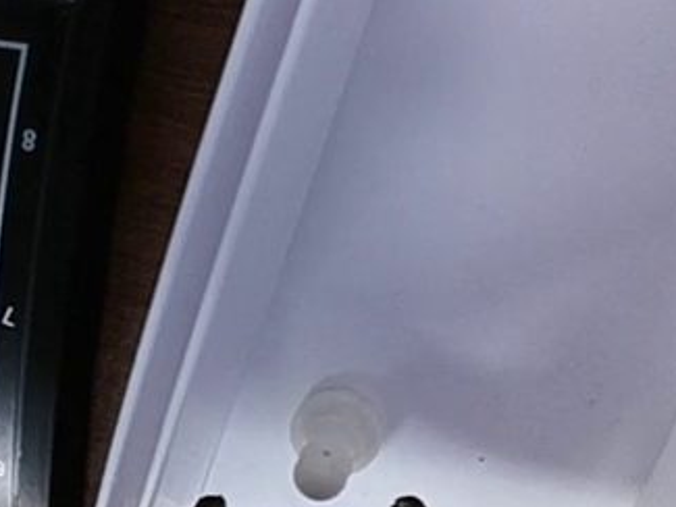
Give the depth of the spot at (554, 237) relative to the camera. 11.5 centimetres
Taking depth into account, what's the distance between the spot at (554, 237) and the spot at (271, 451)? 6.3 centimetres
Check which of the spot at (146, 404) and the spot at (96, 142) is farther from the camera. the spot at (96, 142)
